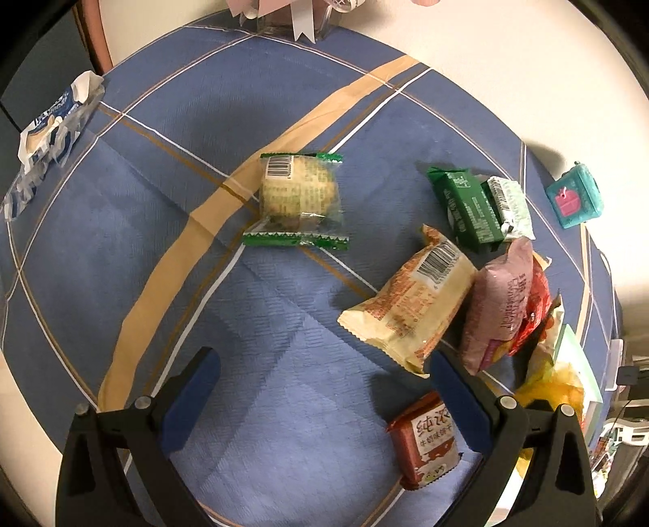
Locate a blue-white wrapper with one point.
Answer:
[48,129]

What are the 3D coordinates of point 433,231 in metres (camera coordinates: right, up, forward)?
(0.079, 0.034, 0.165)

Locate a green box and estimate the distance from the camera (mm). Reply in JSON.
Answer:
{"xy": [467, 206], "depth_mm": 170}

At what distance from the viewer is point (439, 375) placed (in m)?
0.092

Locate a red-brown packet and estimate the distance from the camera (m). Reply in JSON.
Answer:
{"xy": [425, 438], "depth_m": 0.127}

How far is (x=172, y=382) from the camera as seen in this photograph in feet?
0.238

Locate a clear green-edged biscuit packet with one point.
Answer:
(299, 198)

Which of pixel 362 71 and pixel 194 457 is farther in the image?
pixel 362 71

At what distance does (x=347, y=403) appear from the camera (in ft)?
0.485

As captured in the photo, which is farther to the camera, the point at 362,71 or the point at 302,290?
the point at 362,71

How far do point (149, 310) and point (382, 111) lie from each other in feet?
0.886

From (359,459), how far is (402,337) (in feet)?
0.311

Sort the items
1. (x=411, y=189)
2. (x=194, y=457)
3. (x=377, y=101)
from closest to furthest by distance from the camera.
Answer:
(x=194, y=457) → (x=411, y=189) → (x=377, y=101)

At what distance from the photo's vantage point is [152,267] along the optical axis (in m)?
0.143

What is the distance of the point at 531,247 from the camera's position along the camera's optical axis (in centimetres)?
12.7

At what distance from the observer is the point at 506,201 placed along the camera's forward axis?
18.2cm

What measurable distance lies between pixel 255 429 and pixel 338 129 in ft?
0.796

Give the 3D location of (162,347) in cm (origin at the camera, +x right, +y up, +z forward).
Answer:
(-10.5, -4.5, 13.4)

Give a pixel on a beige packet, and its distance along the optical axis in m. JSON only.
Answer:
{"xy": [413, 300], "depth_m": 0.139}

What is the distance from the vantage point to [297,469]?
0.431 feet

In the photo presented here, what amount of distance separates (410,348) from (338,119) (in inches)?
7.84

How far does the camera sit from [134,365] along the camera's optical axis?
127 mm
